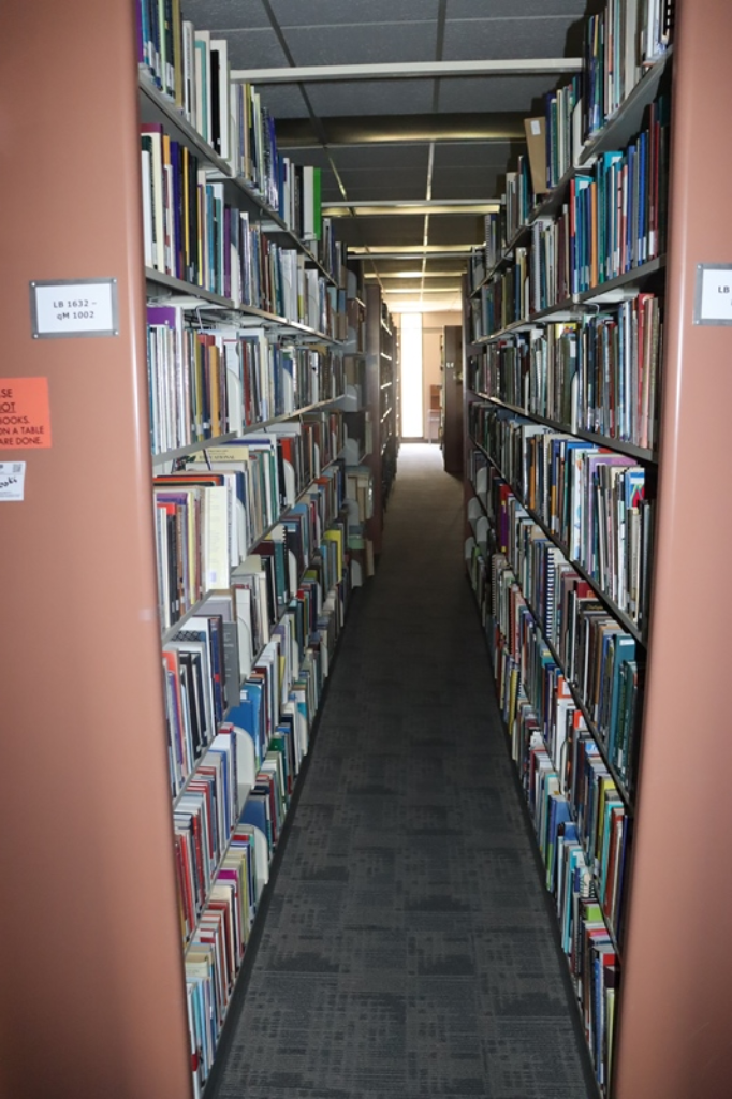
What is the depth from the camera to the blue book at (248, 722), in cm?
265.8
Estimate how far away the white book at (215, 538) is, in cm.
203.5
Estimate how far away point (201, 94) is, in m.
2.17
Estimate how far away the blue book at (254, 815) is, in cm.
270.5
